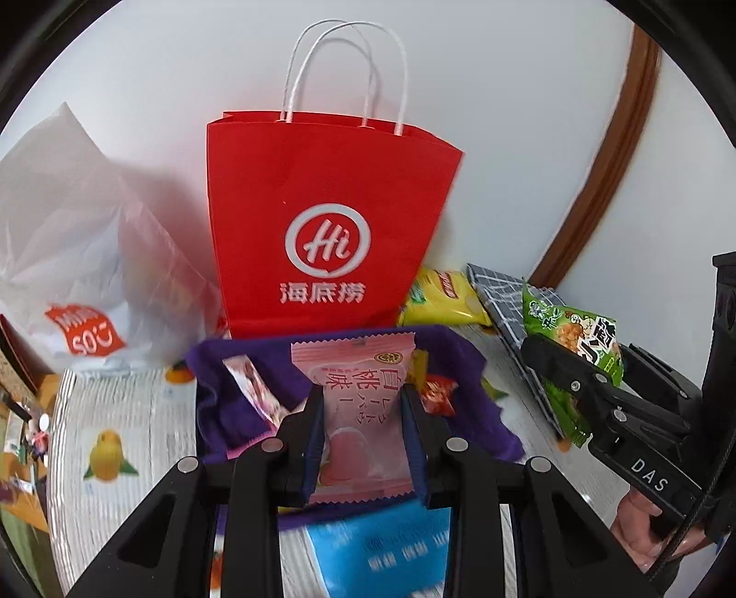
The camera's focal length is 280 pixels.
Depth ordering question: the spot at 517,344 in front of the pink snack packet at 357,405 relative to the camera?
nope
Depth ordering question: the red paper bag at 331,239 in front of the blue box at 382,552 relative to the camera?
nope
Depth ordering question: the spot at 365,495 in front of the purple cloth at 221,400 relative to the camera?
yep
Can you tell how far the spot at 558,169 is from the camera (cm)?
39.3 centimetres
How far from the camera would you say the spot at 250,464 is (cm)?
6.6 centimetres
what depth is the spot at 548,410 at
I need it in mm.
343 millimetres
